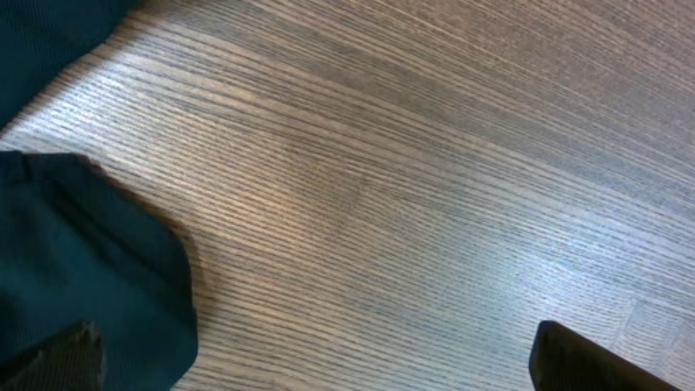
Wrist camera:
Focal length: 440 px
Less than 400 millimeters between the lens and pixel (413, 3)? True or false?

True.

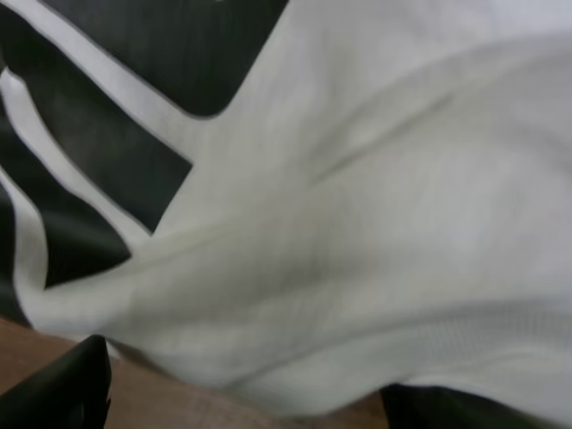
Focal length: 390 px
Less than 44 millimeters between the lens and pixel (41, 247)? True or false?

False.

